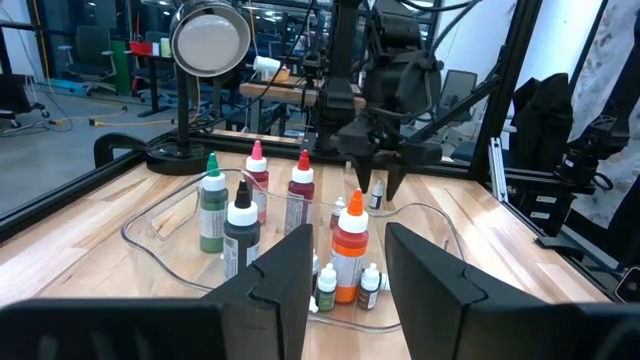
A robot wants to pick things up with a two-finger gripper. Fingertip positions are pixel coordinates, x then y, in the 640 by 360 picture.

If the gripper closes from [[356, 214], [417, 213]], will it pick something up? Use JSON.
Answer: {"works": false, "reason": "finger_hits_object"}

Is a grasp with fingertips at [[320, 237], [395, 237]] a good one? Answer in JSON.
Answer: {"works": false, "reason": "misses"}

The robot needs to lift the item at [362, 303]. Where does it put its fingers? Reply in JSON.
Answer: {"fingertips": [[326, 228], [380, 221]]}

